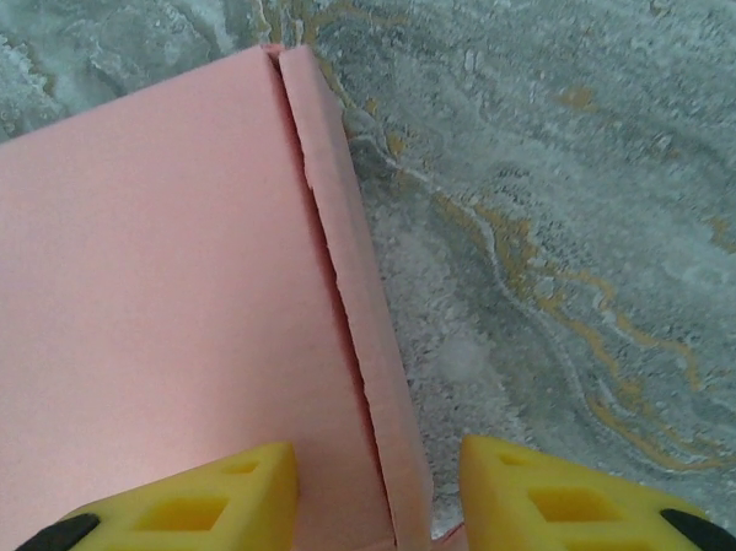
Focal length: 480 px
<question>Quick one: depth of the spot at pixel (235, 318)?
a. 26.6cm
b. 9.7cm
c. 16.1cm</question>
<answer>b</answer>
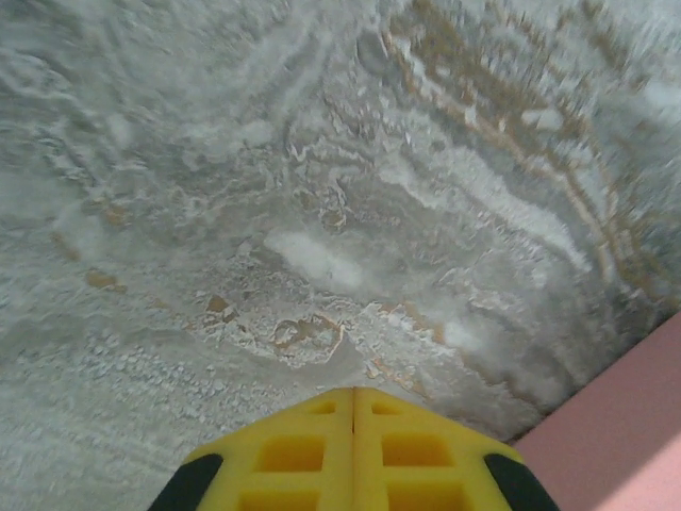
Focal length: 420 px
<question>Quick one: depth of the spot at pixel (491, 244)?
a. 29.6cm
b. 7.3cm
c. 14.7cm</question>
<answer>c</answer>
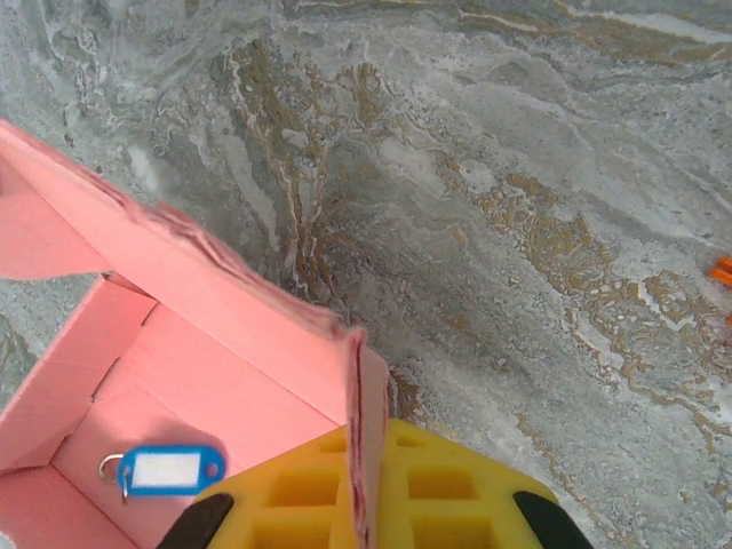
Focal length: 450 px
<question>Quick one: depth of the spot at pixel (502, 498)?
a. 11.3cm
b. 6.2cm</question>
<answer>b</answer>
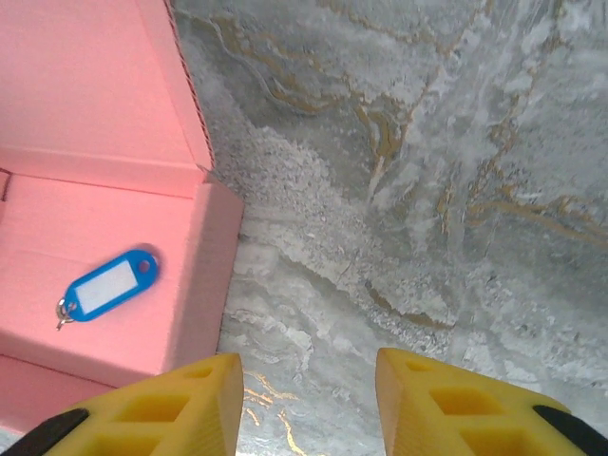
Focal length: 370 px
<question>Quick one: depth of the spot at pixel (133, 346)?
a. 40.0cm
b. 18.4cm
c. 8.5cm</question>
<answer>b</answer>
